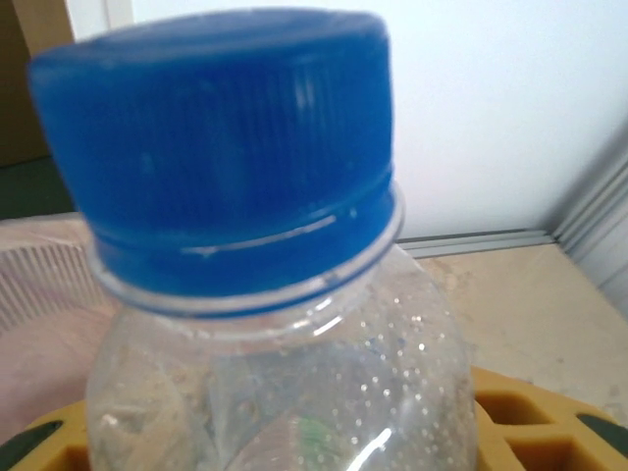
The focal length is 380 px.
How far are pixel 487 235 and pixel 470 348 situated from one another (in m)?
0.365

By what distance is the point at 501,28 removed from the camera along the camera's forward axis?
55.5cm

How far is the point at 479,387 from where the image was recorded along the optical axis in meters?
0.072

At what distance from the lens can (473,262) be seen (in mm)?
787

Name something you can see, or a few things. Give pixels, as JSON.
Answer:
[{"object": "blue cap", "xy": [221, 147]}]

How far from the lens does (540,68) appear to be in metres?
0.624

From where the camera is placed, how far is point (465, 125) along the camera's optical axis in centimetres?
67.3

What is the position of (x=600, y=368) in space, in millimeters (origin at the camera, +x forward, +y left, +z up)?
(658, -504, -235)

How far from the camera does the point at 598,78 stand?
0.674 meters

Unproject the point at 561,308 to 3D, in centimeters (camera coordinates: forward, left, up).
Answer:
(74.1, -49.3, -14.8)

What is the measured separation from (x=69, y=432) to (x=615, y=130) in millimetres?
1029

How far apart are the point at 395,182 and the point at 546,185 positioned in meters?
0.404

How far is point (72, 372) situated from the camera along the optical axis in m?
0.374

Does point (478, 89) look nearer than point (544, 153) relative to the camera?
Yes

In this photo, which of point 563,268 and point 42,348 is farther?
point 563,268

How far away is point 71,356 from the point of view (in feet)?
1.181

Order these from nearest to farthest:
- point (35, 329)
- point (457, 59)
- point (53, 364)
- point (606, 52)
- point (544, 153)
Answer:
point (35, 329) → point (53, 364) → point (457, 59) → point (606, 52) → point (544, 153)

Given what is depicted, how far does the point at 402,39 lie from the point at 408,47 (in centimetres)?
1.6
